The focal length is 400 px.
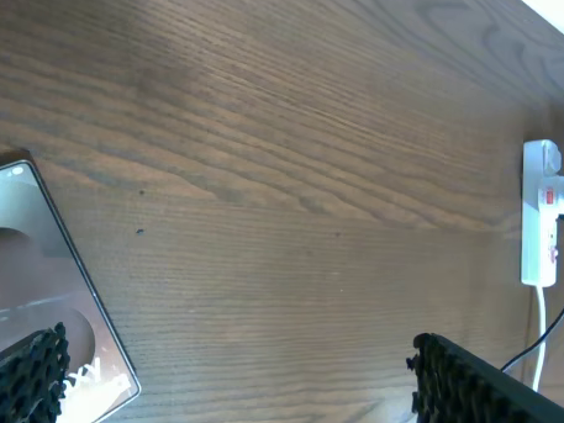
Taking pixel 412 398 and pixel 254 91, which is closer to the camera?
pixel 254 91

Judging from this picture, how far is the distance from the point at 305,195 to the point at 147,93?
0.157 metres

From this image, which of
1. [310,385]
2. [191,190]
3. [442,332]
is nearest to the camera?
[191,190]

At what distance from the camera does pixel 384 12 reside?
42.9 cm

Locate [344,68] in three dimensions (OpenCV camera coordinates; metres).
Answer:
(0.059, -0.137, 0.390)

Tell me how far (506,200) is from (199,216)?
473 millimetres

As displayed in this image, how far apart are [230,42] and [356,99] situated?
145 mm

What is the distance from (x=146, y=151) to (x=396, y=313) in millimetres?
305

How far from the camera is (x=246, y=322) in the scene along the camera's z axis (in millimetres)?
316

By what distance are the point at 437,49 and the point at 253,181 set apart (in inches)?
12.25

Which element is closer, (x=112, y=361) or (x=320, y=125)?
(x=112, y=361)

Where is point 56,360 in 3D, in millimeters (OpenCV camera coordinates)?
(-51, 34, 86)

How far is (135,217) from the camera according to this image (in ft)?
0.863

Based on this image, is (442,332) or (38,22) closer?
(38,22)

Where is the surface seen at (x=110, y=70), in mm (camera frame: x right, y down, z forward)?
(-113, -92, 254)

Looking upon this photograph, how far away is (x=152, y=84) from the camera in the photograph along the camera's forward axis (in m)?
0.272

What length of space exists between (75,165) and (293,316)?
20.9 centimetres

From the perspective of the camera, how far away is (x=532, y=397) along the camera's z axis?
6.7 cm

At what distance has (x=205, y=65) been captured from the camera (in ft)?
0.977

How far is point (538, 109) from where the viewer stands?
25.71 inches

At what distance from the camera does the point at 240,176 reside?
31.5cm

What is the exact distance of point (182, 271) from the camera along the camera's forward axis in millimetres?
283

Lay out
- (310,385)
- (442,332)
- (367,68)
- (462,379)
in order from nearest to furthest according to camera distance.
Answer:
1. (462,379)
2. (310,385)
3. (367,68)
4. (442,332)
